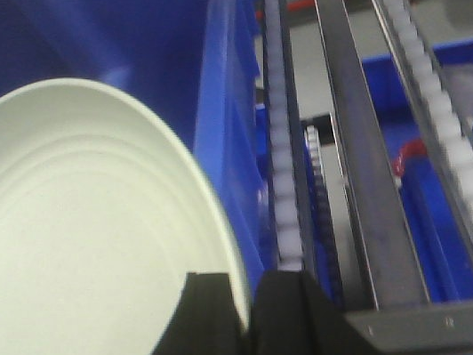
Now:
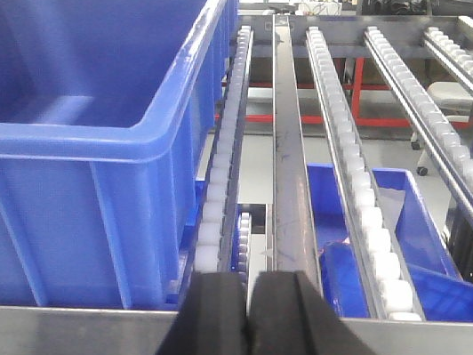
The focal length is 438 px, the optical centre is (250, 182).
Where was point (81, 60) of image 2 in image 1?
[106, 31]
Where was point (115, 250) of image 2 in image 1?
hidden
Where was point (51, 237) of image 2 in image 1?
hidden
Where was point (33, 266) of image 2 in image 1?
hidden
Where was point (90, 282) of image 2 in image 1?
hidden
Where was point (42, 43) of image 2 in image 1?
[63, 24]
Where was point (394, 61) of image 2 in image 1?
out of view
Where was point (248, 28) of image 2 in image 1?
out of view
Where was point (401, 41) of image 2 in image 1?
out of view
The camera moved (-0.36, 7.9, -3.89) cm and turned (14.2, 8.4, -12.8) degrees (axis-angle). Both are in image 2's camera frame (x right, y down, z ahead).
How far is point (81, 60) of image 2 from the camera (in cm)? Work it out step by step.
Same point in image 1: (106, 31)
Lens distortion: small
Corrected for the turn = (106, 31) rotated by (-14.2, -8.4, 12.8) degrees = (68, 105)
Disparity in y = 105 − 60 = 45 px
Pixels from centre = 105 − 182 = -77 px
Depth = (focal length × move down − pixels from centre × move ahead) / disparity = (438 × 7.9 − (-77) × (-3.89)) / 45 = (3460.2 − 299.53) / 45 = 3160.67 / 45 = 70.2 cm
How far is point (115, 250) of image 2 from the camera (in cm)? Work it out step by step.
Same point in image 1: hidden, so can't triangulate
Depth by eye ≈ 30.9 cm
